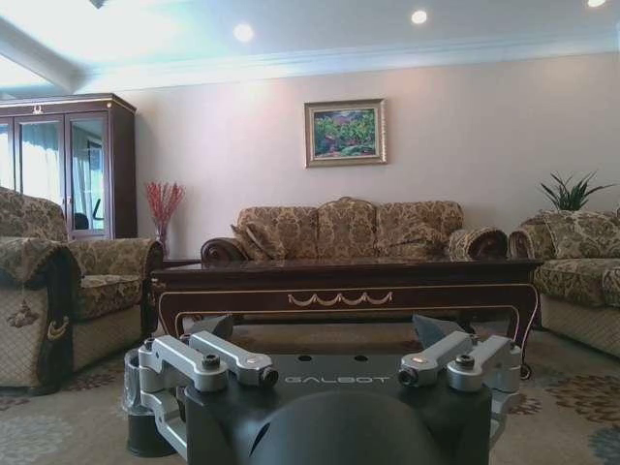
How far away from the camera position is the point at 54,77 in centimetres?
378.3

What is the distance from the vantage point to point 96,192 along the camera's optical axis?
364.7 centimetres

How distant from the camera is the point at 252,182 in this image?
385.2 centimetres

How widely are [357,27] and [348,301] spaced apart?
283.4cm

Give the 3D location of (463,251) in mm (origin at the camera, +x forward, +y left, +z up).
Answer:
(2732, -1145, -116)

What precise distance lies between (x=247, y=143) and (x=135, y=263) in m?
1.915

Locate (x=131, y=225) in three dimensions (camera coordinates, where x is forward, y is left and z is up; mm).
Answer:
(3831, 1765, 104)

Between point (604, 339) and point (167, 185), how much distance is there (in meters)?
3.670

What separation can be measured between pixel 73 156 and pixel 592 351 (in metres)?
4.306

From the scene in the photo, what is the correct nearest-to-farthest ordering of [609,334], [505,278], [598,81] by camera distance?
[505,278] < [609,334] < [598,81]

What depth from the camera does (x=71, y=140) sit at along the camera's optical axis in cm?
361.0

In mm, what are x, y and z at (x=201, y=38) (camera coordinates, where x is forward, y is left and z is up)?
(3507, 972, 1842)

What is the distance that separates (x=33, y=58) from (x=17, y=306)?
3.130 m

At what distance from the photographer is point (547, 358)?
183.0 cm

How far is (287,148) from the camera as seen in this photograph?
382.2cm

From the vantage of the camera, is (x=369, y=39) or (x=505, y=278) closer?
(x=505, y=278)

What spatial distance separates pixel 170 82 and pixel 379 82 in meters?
2.163

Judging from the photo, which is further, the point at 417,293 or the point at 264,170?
the point at 264,170

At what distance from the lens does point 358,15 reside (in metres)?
3.254

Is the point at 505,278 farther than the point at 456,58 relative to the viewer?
No

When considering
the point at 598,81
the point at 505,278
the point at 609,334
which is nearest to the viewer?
the point at 505,278

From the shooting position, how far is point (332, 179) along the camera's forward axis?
3.780 meters

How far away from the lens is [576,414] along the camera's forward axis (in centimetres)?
126.9
